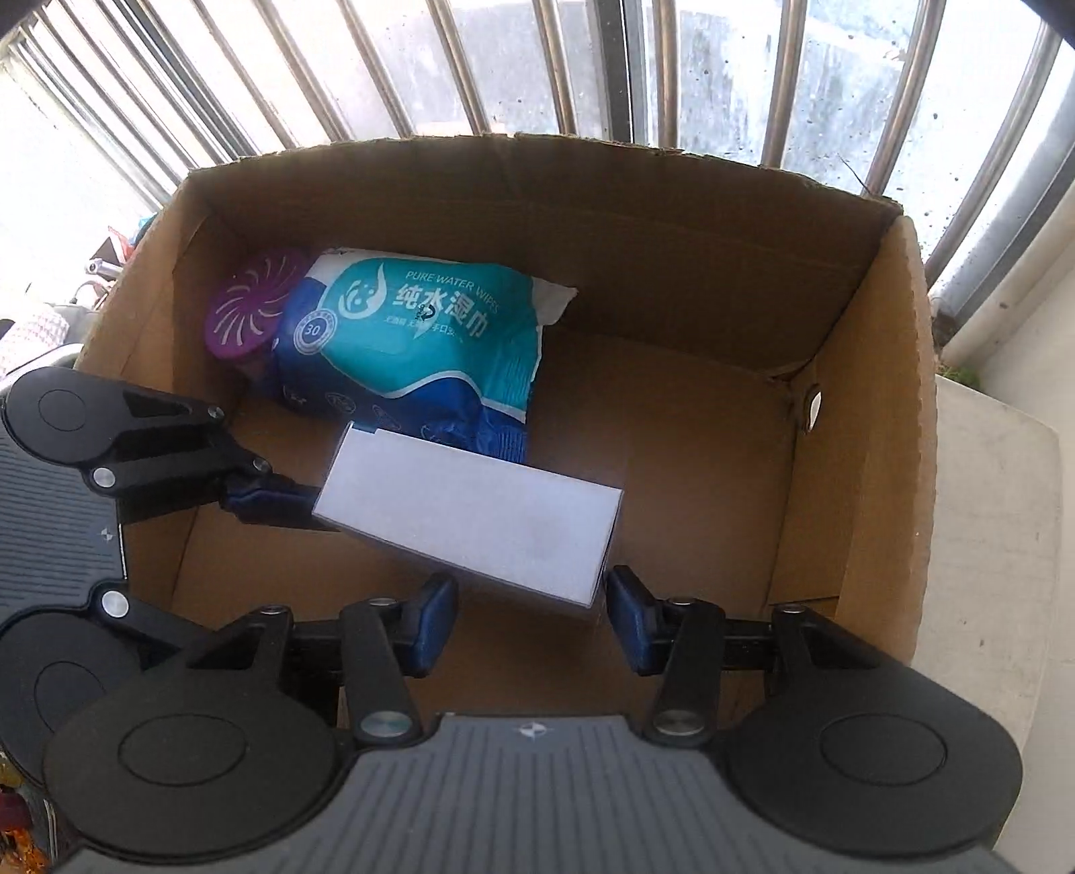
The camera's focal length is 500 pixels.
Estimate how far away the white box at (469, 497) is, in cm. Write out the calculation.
Physical size ≈ 3.0 cm
Edge pixels: (451, 567), (481, 455)
Size in the image = √((481 − 451)² + (567 − 455)²) = 116 px
Depth = focal length × physical size / size in the image = 500 × 3.0 / 116 = 12.9 cm
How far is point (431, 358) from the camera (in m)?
0.166
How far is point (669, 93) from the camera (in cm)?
39.4
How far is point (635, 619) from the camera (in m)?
0.100
